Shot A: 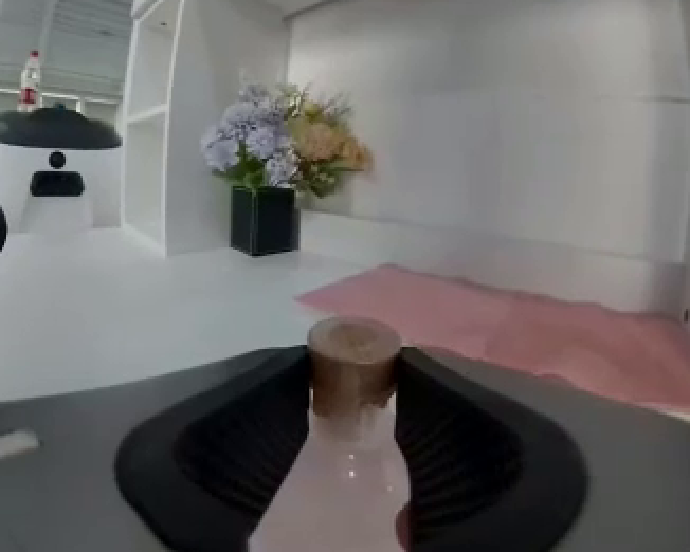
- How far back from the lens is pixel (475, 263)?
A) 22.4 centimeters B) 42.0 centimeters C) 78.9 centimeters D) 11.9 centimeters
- B
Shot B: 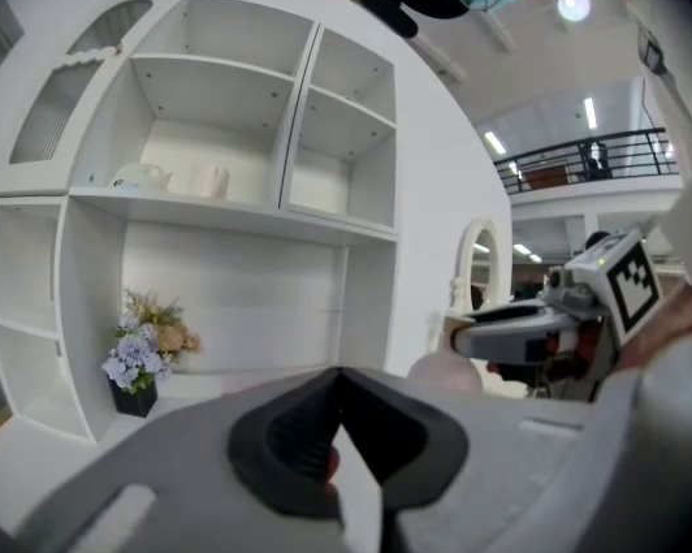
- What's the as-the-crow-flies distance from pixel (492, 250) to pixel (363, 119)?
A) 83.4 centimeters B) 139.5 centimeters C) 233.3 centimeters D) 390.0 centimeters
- B
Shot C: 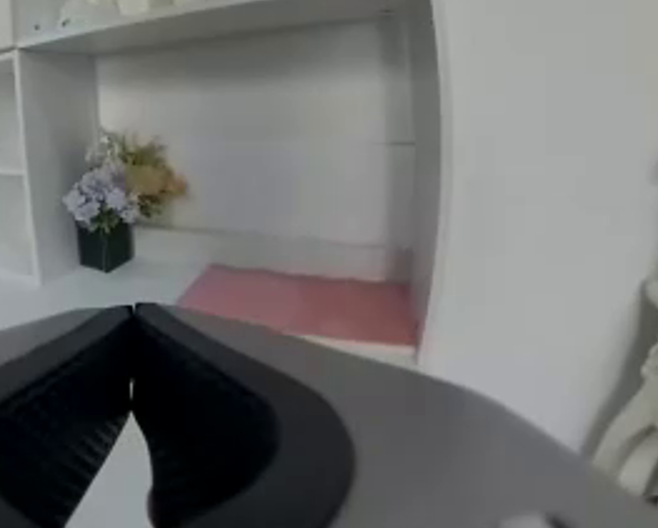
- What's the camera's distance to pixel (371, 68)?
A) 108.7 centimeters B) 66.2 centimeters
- B
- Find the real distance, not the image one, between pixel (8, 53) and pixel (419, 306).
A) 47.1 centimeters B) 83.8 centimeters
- B
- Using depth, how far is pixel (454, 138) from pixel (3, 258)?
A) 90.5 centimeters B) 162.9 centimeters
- A
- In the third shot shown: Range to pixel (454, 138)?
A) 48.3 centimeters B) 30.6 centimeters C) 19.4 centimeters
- A
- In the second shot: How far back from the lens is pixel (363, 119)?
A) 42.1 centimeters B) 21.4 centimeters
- A
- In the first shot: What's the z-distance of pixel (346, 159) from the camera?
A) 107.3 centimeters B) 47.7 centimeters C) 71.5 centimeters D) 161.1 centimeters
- B
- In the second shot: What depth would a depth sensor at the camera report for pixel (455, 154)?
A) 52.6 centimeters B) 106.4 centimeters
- B
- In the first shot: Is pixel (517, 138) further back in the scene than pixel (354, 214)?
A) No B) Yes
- A
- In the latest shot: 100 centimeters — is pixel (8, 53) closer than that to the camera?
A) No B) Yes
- B
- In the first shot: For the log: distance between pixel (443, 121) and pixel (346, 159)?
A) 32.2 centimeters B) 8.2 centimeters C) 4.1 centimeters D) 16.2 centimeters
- D
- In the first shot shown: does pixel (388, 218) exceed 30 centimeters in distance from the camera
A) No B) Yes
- B
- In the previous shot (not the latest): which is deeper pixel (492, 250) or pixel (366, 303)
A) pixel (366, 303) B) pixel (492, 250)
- B
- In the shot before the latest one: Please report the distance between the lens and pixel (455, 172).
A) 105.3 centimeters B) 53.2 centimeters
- A
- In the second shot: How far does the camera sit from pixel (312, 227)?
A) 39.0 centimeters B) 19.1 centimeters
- A
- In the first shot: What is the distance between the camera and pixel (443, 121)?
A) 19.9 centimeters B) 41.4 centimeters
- B
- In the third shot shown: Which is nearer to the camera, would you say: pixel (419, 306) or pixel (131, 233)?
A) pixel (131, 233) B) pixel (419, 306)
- B
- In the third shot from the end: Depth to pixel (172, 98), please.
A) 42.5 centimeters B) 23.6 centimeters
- A
